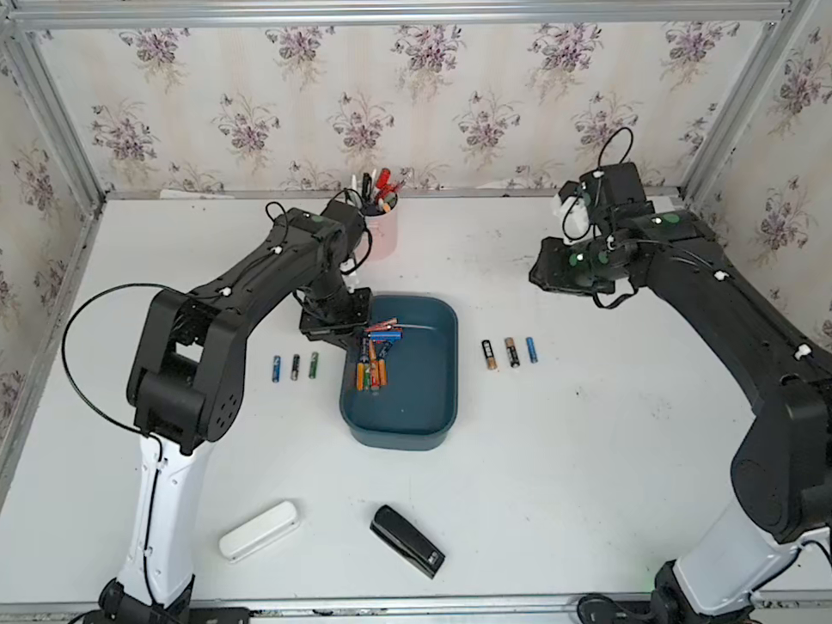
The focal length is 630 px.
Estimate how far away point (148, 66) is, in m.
1.052
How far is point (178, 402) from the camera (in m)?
0.572
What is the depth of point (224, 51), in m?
1.042
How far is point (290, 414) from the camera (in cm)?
94.1
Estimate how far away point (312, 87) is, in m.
1.093
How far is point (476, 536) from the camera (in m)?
0.827
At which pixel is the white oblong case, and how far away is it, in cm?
(239, 541), 79.3 cm
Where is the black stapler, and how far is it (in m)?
(415, 551), 0.786 m
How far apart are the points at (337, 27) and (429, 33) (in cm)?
15.1
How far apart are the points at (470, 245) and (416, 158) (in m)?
0.202
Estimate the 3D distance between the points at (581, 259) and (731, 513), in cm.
30.4
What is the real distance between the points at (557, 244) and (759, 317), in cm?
29.5
